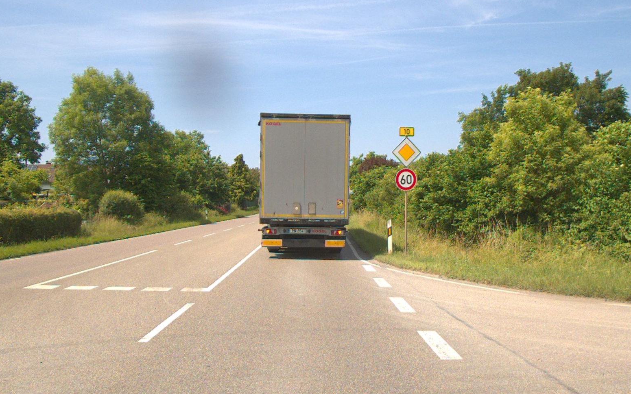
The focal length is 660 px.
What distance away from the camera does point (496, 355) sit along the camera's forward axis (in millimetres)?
6841

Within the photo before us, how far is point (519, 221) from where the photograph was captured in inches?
883

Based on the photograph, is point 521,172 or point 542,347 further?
point 521,172

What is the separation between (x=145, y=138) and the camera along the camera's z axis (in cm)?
4926

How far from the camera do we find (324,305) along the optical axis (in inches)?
400

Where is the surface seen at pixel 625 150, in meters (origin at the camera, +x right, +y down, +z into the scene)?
(9.19, -1.30, 19.40)

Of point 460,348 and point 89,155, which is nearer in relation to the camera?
point 460,348

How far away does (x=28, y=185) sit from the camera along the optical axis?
6577cm

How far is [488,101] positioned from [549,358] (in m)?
54.6

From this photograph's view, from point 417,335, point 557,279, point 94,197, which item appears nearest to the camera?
point 417,335

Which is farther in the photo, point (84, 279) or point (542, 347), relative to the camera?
point (84, 279)

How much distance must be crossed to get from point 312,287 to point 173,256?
26.9 ft

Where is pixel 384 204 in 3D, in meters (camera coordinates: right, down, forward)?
(4.89, 0.49, 46.60)

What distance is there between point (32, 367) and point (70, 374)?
1.71 ft

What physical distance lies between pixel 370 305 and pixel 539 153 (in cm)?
1373

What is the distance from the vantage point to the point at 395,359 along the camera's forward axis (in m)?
6.56

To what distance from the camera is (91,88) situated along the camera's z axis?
153ft

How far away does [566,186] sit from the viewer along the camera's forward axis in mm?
22353

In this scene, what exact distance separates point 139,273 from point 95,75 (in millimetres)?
38348

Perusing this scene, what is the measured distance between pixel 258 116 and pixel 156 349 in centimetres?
1169

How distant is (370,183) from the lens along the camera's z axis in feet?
183

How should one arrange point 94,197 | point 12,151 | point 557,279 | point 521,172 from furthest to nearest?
1. point 12,151
2. point 94,197
3. point 521,172
4. point 557,279

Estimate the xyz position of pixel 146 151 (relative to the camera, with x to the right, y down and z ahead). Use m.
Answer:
(-12.35, -3.14, 48.17)
